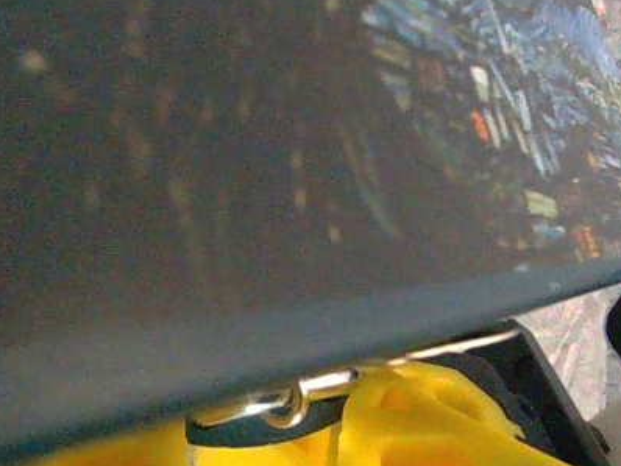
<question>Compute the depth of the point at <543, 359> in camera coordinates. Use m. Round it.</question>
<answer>0.17 m</answer>
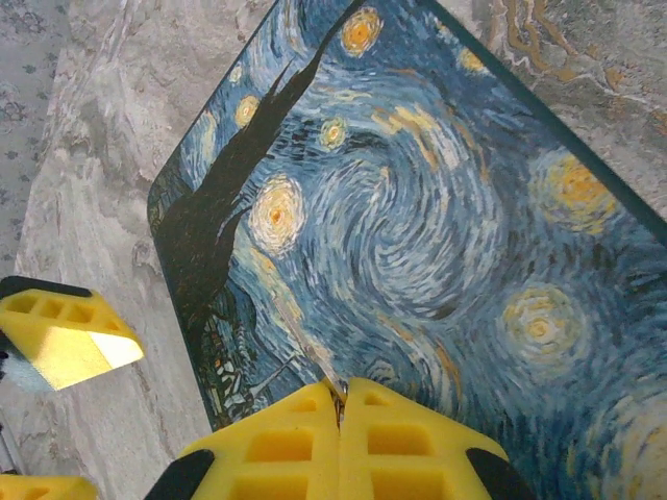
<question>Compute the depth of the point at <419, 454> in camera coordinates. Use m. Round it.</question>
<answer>0.07 m</answer>
